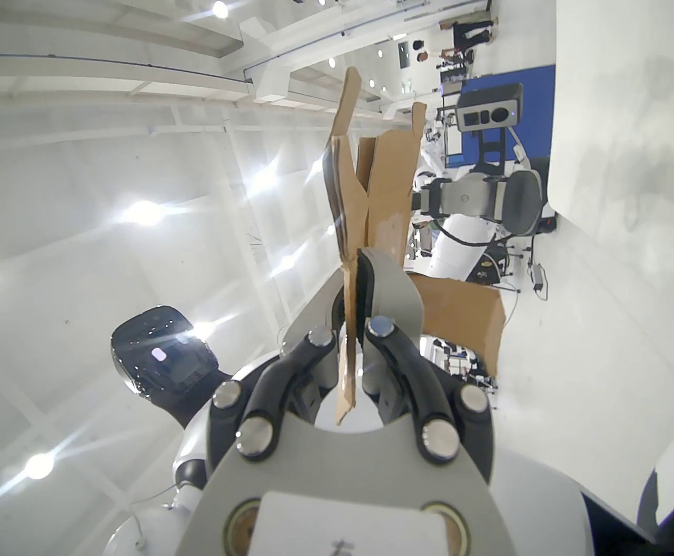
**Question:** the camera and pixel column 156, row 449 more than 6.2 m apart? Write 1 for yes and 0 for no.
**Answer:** 0

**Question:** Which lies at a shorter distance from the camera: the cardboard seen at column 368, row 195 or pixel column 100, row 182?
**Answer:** The cardboard seen at column 368, row 195

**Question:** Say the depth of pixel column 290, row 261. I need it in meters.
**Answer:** 5.9 m

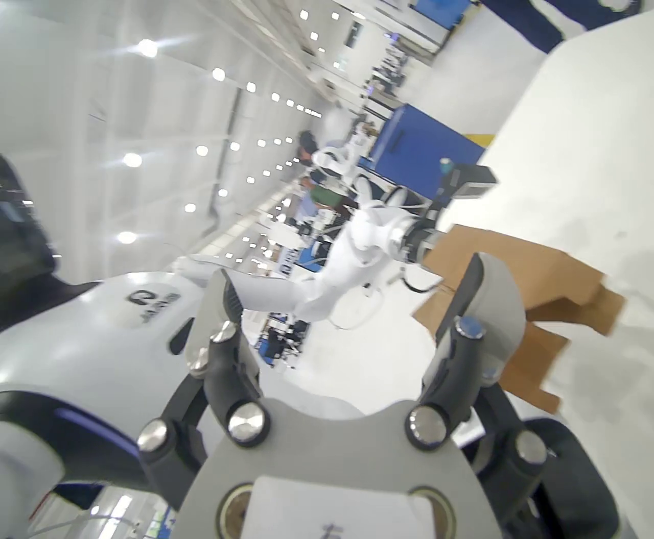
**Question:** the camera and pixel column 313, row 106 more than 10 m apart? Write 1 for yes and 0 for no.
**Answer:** 0

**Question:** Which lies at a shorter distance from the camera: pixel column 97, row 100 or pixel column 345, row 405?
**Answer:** Pixel column 345, row 405

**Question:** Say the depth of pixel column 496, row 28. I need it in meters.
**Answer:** 2.9 m

